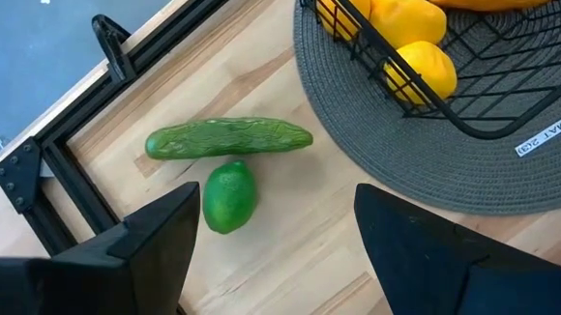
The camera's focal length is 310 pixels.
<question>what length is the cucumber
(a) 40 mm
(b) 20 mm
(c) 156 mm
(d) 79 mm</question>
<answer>c</answer>
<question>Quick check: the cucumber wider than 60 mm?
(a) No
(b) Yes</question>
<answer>a</answer>
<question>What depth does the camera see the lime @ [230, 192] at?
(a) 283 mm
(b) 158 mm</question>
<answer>a</answer>
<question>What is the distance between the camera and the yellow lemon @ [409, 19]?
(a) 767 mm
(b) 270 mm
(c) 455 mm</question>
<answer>b</answer>
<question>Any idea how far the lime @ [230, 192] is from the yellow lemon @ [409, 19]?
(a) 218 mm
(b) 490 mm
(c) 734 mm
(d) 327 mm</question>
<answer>a</answer>
